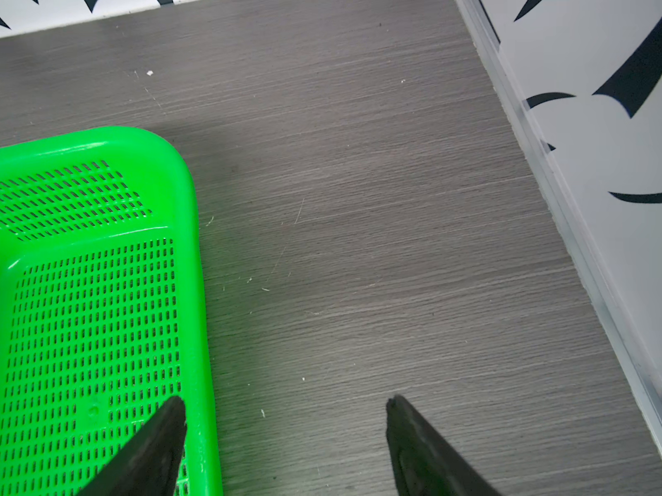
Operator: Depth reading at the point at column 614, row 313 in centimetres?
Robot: 32
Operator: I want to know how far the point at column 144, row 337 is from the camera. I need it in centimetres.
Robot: 23
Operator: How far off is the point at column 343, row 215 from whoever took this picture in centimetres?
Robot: 29
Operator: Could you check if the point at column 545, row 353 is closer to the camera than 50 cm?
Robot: yes
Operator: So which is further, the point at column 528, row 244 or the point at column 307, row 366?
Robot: point at column 528, row 244
